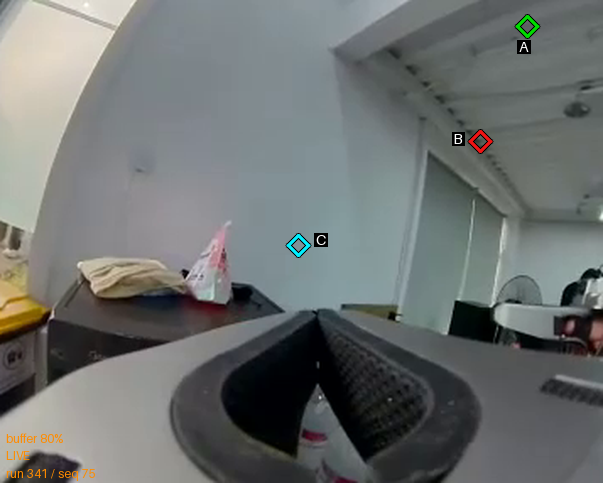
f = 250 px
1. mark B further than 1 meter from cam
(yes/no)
Yes.
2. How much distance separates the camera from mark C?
About 1.52 meters.
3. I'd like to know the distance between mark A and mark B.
About 1.74 meters.
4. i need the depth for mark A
About 0.88 meters.
